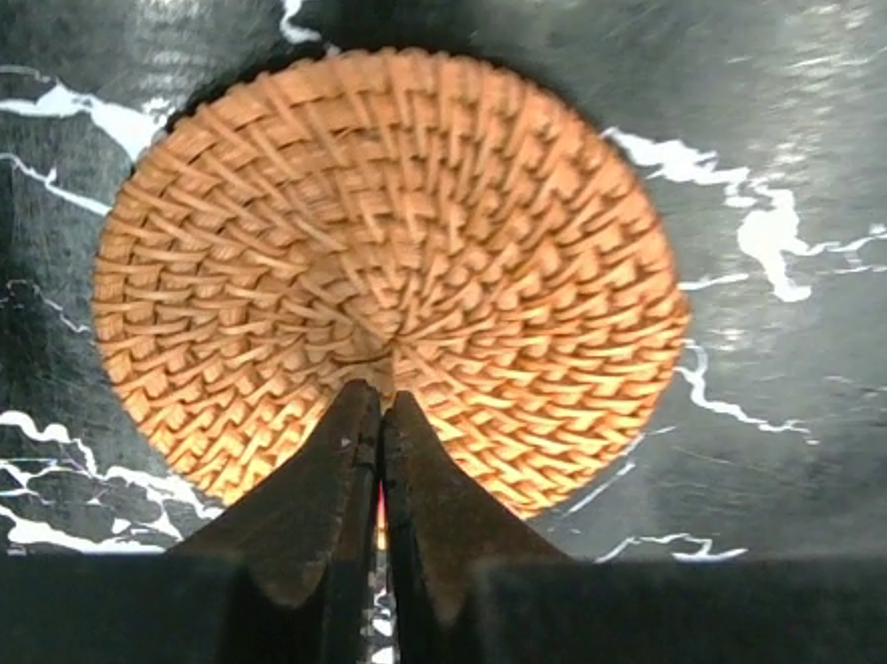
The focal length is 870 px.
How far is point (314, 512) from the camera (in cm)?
9.0
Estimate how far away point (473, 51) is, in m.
0.13
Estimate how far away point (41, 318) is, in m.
0.15
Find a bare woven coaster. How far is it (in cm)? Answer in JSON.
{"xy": [385, 226], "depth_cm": 13.6}
